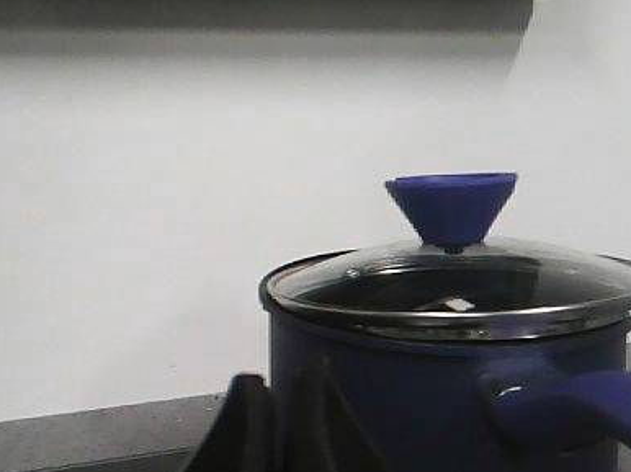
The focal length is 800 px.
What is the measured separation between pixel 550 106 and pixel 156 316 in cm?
36.0

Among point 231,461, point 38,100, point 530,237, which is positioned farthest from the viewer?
point 530,237

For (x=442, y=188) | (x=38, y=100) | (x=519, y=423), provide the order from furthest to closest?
(x=38, y=100) → (x=442, y=188) → (x=519, y=423)

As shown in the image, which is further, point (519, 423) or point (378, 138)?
point (378, 138)

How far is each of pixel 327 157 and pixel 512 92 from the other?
163 millimetres

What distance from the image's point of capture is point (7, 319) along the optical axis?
1.897ft

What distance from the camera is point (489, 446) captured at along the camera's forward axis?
315 mm

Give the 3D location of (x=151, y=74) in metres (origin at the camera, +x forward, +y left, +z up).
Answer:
(0.575, 0.120, 0.118)

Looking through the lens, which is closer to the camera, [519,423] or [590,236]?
[519,423]

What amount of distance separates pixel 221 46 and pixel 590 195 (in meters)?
0.34

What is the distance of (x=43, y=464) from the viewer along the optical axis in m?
0.50

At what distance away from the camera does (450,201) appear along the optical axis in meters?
0.36

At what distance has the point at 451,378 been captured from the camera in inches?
12.24

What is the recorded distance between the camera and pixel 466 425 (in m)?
0.31

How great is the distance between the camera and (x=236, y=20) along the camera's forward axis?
1.914ft

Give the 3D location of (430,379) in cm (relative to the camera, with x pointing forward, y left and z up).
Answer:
(31.3, -4.4, -5.5)

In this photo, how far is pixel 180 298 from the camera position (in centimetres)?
61.3

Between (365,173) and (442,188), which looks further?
(365,173)

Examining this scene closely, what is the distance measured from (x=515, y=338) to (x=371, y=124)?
13.61 inches

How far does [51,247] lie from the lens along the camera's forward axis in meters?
0.58

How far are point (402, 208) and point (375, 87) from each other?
0.27 metres

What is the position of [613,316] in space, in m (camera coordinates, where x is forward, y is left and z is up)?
(0.318, -0.115, -0.031)

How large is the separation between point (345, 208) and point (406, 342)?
33.1 centimetres
